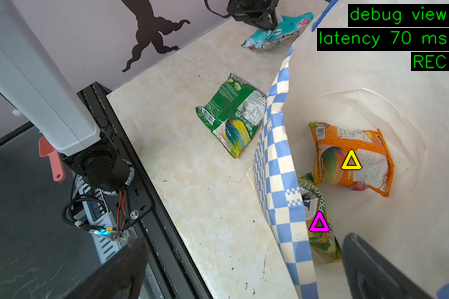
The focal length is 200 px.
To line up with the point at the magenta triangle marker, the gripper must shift right.
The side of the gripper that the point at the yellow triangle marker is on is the right.
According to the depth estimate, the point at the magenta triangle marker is 26.6 centimeters from the camera.
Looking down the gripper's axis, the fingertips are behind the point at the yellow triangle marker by 22.3 centimeters.
